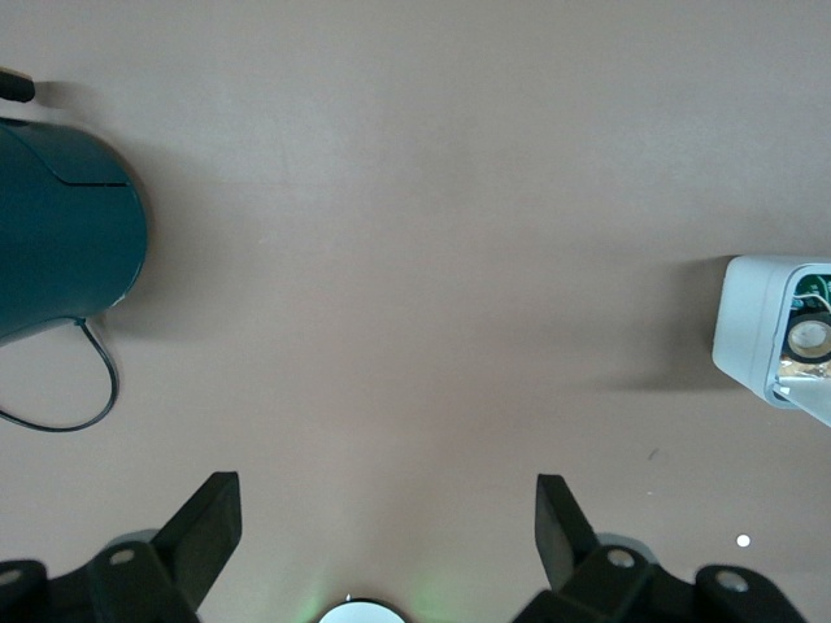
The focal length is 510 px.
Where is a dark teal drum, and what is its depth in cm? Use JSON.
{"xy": [59, 229], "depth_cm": 46.4}
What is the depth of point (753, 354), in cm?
52.8
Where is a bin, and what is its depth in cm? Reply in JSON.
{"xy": [760, 325], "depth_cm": 51.8}
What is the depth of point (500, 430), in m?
0.660
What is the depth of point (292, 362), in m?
0.649
